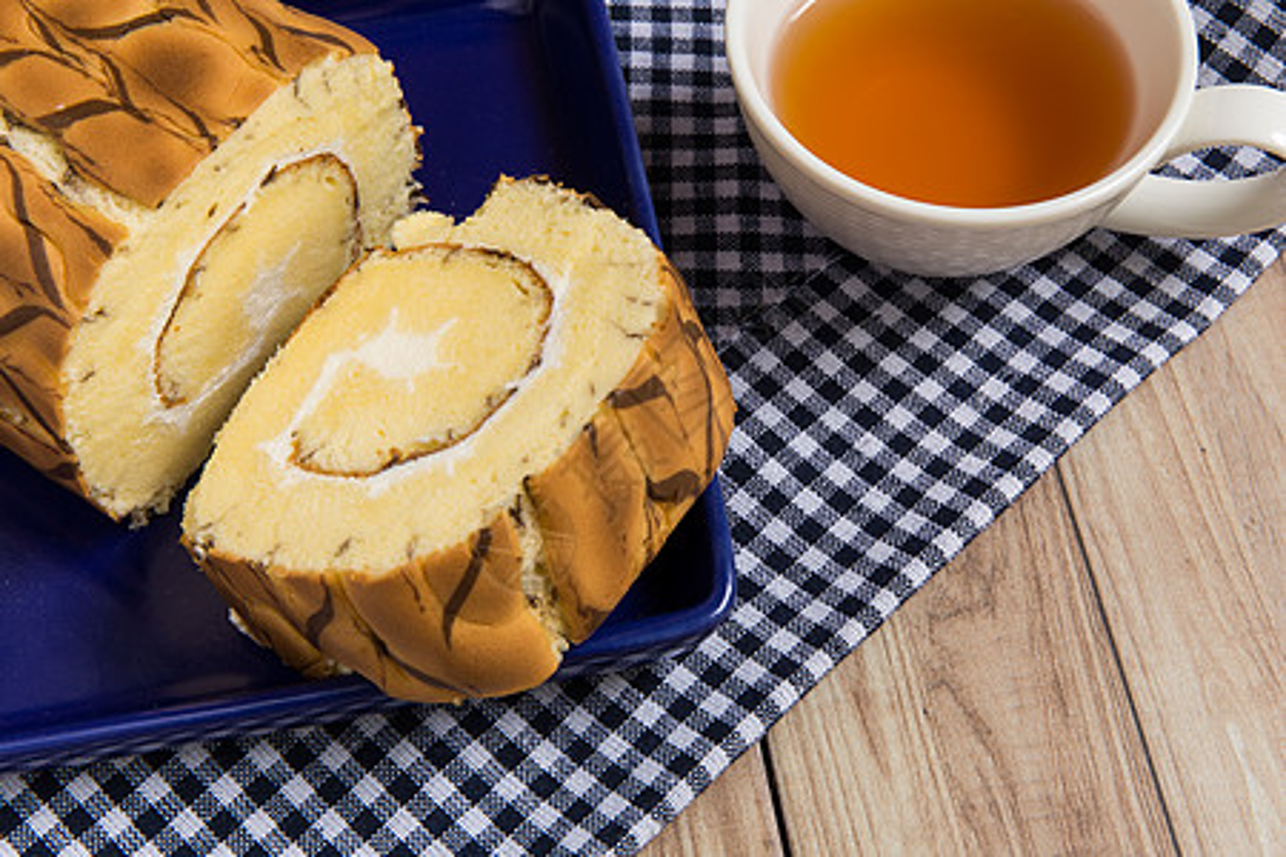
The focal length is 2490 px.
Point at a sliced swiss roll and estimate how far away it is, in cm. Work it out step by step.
Location: (464, 449)
Edge pixels: (258, 638), (670, 267)
Apparent span = sqrt((670 - 258)^2 + (638 - 267)^2) = 554 px
Real span: about 10.2 cm
Depth = focal length * real span / apparent span = 2490 * 10.2 / 554 = 45.8 cm
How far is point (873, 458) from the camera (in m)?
0.52
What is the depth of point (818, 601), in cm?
50.0
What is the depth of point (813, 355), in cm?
52.8
